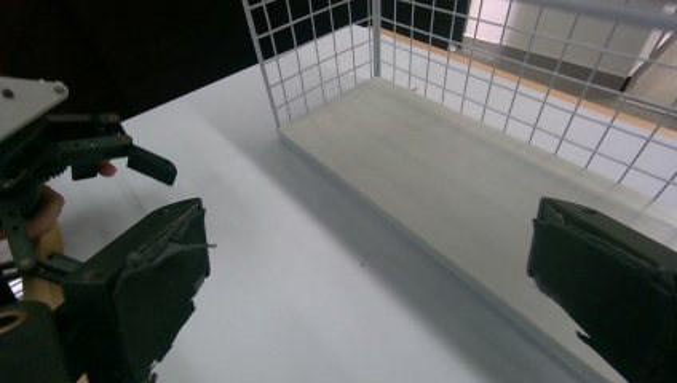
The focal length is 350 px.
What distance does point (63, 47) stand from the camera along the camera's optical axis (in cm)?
96.0

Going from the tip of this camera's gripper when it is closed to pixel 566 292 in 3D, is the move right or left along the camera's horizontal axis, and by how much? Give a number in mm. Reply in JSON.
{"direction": "right", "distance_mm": 43}

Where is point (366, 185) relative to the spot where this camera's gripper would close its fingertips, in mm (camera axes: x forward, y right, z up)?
(197, 17, 11)

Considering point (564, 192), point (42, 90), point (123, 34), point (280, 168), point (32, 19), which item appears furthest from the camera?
point (123, 34)

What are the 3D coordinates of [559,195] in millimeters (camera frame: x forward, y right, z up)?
(277, 178, -4)

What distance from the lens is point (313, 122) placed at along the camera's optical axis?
0.385 metres

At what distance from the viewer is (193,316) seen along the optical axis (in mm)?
258

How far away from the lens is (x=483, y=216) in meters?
0.272

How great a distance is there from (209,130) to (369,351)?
1.056ft

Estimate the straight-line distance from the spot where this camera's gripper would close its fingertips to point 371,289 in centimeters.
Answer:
16.0

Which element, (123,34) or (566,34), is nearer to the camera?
(123,34)

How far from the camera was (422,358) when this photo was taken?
221mm

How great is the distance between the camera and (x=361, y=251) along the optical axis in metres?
0.281

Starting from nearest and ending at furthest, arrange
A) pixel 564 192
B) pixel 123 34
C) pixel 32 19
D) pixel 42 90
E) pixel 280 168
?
pixel 42 90, pixel 564 192, pixel 280 168, pixel 32 19, pixel 123 34

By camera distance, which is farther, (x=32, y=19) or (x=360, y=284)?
(x=32, y=19)

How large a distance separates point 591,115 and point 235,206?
377 mm

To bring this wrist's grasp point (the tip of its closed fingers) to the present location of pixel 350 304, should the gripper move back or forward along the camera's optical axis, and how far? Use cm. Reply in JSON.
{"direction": "forward", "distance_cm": 13.9}

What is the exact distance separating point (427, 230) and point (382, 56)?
1.057 feet

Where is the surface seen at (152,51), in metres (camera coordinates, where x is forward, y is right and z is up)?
(1.089, -0.586, 0.440)

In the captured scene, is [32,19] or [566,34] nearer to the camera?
[32,19]

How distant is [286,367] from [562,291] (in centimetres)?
19.4

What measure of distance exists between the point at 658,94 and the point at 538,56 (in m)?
0.464

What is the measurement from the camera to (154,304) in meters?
0.067

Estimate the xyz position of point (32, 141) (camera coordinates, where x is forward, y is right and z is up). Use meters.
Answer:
(0.233, -0.206, 0.034)

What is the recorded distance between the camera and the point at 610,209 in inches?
10.33

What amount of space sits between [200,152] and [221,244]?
0.467 ft

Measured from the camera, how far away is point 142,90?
113.4 centimetres
